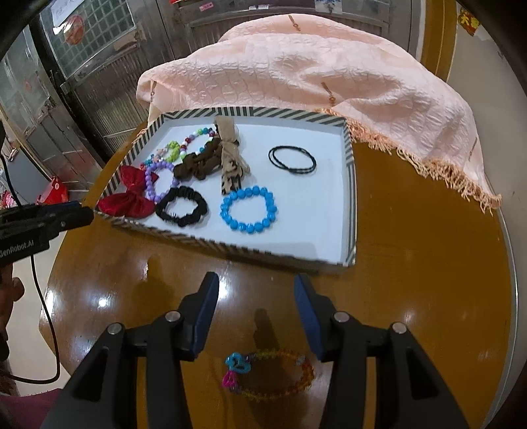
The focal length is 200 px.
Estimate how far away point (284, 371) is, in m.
0.148
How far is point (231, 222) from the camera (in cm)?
21.9
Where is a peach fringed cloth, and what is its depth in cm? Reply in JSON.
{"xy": [295, 61], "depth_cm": 27.6}
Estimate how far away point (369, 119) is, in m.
0.282
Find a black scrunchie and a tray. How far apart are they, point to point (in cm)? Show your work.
Black scrunchie: pixel (187, 192), depth: about 24.0 cm
Tray: pixel (313, 231), depth: about 21.1 cm
Offset across the image: about 15.5 cm
Depth offset = 24.0 - 21.1 = 2.9 cm
Straight-line distance = sqrt(offset across the image^2 + depth offset^2) = sqrt(15.5^2 + 2.9^2) = 15.8 cm
